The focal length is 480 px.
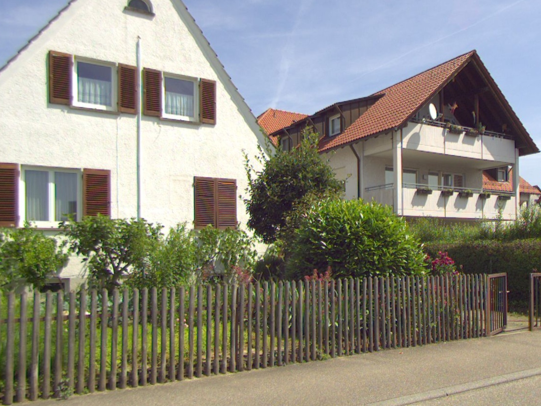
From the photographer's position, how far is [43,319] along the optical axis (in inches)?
191

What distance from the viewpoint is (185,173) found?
45.2 ft

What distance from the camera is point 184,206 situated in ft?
44.9

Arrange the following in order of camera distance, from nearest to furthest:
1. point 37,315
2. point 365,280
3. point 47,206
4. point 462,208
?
point 37,315, point 365,280, point 47,206, point 462,208

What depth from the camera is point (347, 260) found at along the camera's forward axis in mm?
7464

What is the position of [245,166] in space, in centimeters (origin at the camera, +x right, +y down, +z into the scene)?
(-70, -102, 1465)

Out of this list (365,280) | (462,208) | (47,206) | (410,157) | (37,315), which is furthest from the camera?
(410,157)

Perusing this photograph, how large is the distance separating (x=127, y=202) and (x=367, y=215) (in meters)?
7.48

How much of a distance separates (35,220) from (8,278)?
142 cm

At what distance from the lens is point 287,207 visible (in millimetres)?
11476

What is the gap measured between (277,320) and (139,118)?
27.4 feet

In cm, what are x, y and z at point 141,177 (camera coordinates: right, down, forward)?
(-334, -63, 1327)

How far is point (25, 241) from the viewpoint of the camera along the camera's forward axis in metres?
11.9

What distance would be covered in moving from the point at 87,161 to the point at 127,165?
938 millimetres

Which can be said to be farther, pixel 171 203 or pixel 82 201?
pixel 171 203

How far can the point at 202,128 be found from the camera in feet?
46.3

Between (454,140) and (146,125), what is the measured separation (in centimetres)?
1414

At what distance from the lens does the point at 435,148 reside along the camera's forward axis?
20.8 m

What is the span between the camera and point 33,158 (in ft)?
40.0

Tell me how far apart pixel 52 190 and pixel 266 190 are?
5.39m

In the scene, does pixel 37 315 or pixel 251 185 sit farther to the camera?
pixel 251 185

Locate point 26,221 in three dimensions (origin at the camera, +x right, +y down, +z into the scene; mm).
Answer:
(-5542, 440, 11763)

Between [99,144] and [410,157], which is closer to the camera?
[99,144]
